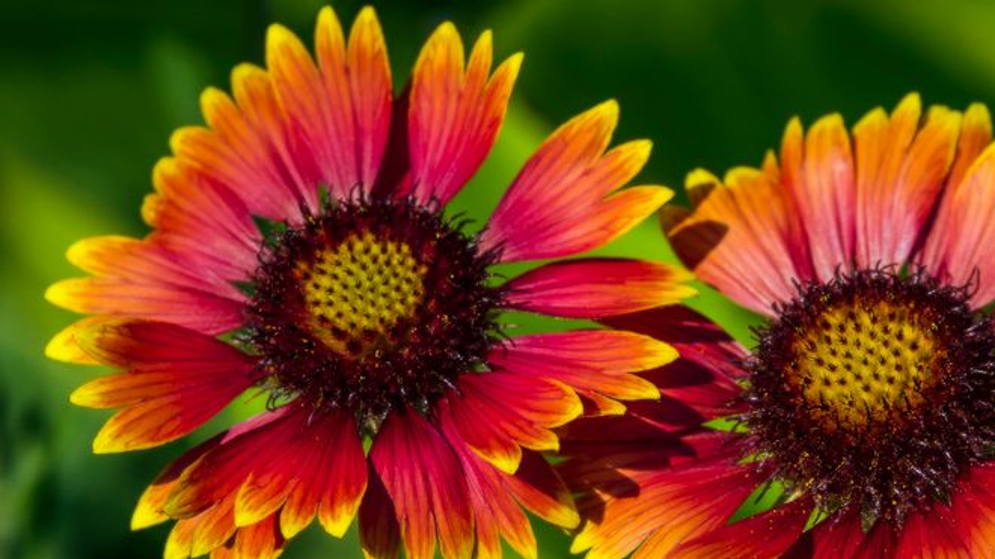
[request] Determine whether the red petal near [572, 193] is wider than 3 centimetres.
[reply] No
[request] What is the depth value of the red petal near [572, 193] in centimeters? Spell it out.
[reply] Twenty-six centimetres
